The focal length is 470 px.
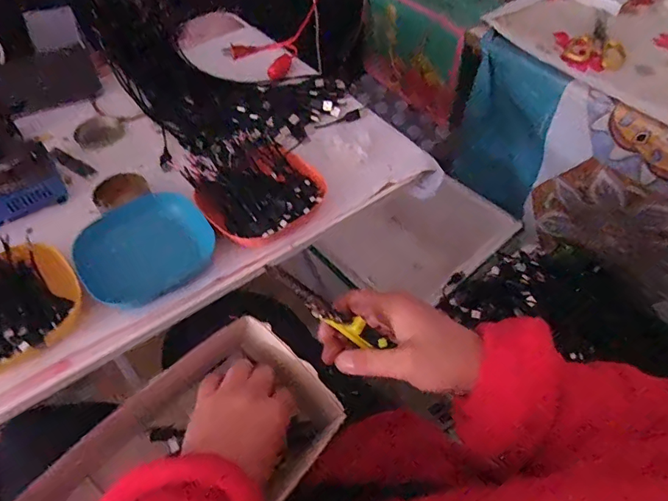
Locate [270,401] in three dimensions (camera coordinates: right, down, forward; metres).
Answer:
(-0.051, 0.121, 0.380)

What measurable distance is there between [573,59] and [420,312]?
1.876 feet

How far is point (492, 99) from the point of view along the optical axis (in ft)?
2.69

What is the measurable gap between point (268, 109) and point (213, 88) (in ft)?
0.35

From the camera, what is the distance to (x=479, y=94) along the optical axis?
0.84m

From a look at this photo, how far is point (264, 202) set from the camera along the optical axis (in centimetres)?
52.7

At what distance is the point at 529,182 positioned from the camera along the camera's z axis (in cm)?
85.5

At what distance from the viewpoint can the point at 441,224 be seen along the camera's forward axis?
101.6 centimetres

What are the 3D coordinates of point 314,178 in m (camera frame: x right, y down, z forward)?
(-0.023, -0.086, 0.569)

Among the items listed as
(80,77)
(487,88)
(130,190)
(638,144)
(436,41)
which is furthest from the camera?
(436,41)

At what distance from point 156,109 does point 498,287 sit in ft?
1.95

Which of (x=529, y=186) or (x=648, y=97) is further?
(x=529, y=186)

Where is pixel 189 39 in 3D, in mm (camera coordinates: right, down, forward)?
(-257, -376, 843)

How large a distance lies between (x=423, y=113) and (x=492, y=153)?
30.1 centimetres

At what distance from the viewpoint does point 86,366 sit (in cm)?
46.4

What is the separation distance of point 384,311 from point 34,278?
371mm

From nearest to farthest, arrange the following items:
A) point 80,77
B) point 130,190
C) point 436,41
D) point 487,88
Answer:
point 130,190
point 80,77
point 487,88
point 436,41

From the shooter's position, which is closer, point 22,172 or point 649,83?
point 22,172

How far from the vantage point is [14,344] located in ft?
1.42

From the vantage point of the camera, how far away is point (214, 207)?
535mm

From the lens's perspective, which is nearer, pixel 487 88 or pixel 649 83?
pixel 649 83

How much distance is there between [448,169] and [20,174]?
764mm

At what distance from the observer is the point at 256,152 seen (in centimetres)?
60.2
